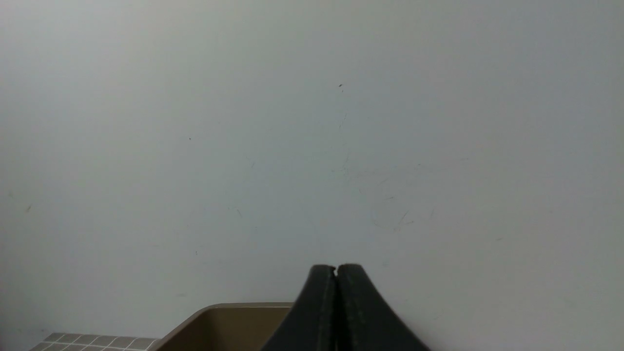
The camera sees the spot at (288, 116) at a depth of 60.2 cm.
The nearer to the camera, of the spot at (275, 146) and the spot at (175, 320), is the spot at (275, 146).
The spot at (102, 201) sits 75.4 cm from the camera.
